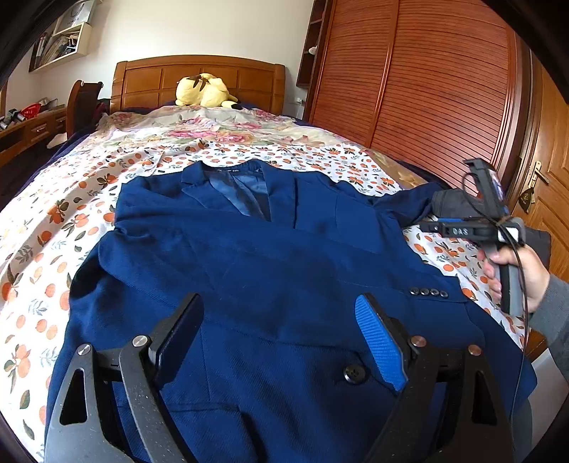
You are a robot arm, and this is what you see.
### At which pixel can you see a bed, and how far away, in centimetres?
x=107, y=171, 35 cm

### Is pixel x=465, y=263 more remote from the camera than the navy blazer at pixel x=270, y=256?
yes

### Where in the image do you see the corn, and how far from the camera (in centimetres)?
not found

